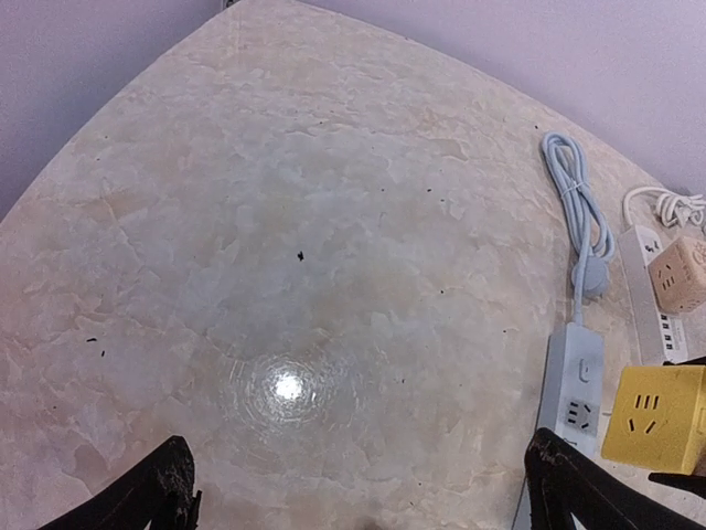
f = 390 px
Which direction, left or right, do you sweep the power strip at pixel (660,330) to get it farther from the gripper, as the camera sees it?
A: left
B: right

B

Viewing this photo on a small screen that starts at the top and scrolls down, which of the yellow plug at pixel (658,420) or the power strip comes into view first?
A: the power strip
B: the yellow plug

A

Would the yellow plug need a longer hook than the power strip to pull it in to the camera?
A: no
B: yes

A

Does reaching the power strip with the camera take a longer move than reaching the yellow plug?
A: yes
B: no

A

